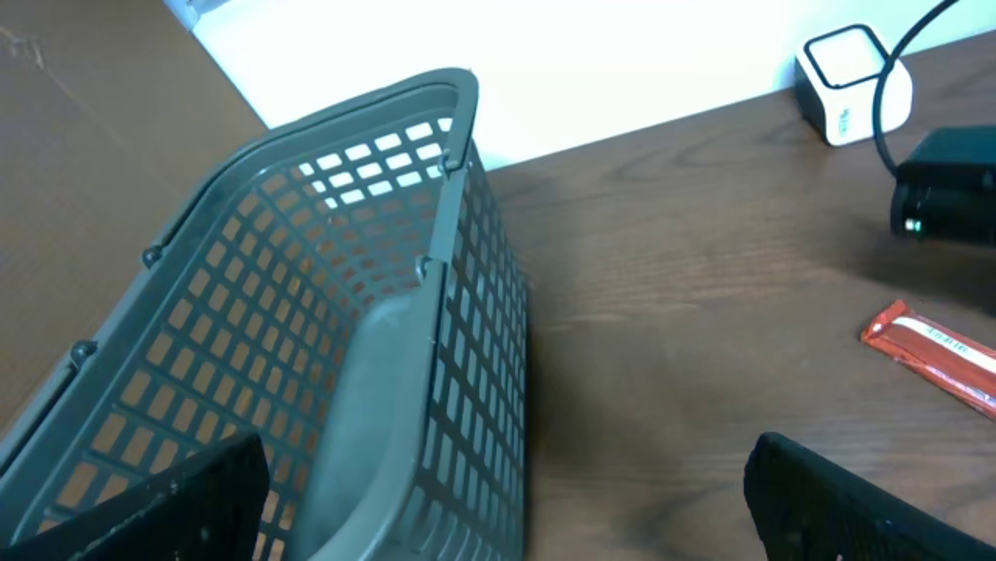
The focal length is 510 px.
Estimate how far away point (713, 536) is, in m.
0.383
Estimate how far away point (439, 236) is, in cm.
30.2
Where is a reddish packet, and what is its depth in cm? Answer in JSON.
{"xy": [942, 356], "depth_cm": 38.6}
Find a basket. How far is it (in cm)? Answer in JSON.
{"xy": [316, 321], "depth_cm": 60.7}
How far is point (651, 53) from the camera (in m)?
0.678
